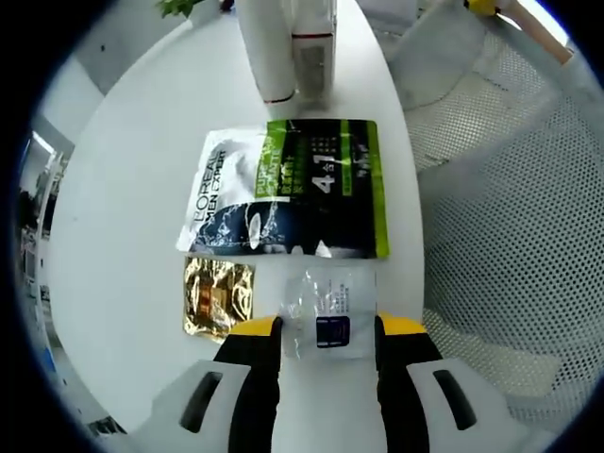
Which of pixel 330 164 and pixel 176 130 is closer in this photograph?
pixel 330 164

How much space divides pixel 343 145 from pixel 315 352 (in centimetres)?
15.5

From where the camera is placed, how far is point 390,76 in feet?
0.580

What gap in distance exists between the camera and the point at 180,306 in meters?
0.125

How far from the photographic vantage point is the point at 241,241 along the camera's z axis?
13.4 centimetres

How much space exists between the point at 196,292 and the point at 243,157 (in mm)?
115

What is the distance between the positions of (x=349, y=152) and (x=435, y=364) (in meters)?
0.148

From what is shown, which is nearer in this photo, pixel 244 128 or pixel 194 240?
pixel 194 240

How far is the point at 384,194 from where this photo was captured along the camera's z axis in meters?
0.142

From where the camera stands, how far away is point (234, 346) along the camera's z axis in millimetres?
72

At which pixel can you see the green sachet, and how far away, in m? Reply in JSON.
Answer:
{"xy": [311, 185], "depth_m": 0.141}

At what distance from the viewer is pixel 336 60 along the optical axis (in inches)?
7.27

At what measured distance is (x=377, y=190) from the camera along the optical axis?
0.142 m

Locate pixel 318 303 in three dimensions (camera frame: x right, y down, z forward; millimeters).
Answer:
(-2, 46, 126)

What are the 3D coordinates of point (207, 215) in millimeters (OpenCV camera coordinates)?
(-90, -14, 139)

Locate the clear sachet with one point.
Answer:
(329,312)

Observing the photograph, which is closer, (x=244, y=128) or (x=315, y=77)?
(x=315, y=77)

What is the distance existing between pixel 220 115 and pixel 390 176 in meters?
0.181

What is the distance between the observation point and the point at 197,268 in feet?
0.433
